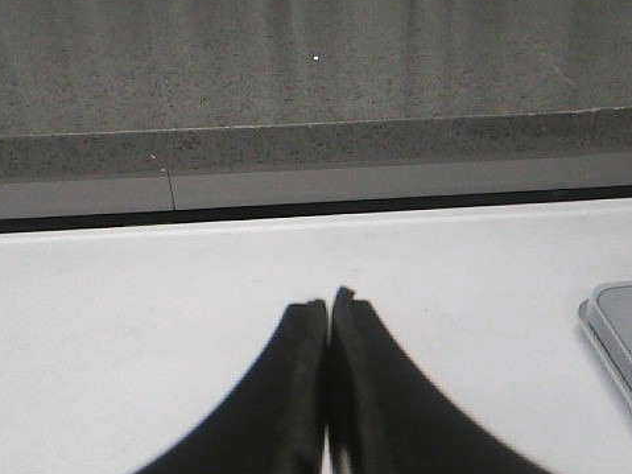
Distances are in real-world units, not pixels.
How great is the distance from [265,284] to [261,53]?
28.8cm

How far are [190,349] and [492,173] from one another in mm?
314

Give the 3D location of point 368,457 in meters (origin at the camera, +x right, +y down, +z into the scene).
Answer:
(0.006, 0.024, 0.073)

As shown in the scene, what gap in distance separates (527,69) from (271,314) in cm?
35.9

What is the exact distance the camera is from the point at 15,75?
65.2 cm

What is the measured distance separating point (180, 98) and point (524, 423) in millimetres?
399

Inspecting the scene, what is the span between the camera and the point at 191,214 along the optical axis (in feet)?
1.979

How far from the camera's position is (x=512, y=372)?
442 millimetres

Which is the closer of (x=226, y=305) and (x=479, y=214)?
(x=226, y=305)

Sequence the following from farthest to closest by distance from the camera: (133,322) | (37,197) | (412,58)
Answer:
1. (412,58)
2. (37,197)
3. (133,322)

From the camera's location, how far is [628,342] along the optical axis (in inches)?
16.17

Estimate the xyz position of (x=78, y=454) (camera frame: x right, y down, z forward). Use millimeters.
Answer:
(-142, 129, 402)

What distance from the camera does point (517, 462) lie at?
0.069 m

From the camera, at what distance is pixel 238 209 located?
0.605 m

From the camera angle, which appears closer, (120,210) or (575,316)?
(575,316)

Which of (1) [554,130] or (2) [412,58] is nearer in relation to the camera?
(1) [554,130]

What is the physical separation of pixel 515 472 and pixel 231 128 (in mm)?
499

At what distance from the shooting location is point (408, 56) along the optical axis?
0.673 metres

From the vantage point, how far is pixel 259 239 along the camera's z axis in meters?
0.576

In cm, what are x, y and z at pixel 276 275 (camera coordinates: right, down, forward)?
(-3.2, 3.1, 53.4)

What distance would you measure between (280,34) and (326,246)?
11.90 inches

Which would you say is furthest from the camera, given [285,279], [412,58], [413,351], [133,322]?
[412,58]

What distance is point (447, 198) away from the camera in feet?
2.003
